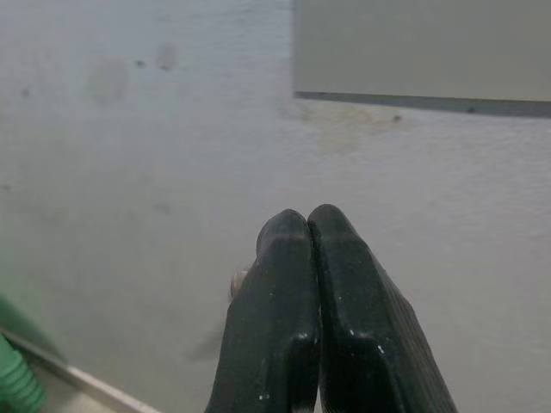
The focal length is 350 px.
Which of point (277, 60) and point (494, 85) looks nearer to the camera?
point (494, 85)

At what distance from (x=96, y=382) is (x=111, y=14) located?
83.2cm

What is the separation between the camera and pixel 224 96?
341 millimetres

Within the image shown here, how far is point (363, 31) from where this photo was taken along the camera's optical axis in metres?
0.261

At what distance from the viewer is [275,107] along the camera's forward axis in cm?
32.3

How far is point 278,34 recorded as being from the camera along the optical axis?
29.2 centimetres

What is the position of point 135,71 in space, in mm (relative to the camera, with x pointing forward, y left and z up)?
(376, 152, 141)

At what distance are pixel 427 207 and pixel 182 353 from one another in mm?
489

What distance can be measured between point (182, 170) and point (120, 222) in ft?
0.545

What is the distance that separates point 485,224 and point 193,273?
14.08 inches

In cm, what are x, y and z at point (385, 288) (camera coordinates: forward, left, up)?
(6.5, -2.0, -1.6)

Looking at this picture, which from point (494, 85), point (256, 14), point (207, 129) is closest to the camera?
point (494, 85)

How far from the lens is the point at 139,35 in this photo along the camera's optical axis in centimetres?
35.4

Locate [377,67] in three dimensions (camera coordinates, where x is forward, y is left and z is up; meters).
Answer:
(0.268, -0.078, 0.104)

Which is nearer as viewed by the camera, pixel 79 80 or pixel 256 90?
pixel 256 90

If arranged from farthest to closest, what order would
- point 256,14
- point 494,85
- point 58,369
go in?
point 58,369
point 256,14
point 494,85

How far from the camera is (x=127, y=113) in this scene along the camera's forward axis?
40.7 centimetres

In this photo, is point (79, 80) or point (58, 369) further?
point (58, 369)

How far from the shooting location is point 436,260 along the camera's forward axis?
1.042ft

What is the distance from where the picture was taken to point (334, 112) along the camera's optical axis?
0.300 meters

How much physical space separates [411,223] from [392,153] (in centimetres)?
6.7

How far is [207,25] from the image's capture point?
316 millimetres

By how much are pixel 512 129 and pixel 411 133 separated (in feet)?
0.222
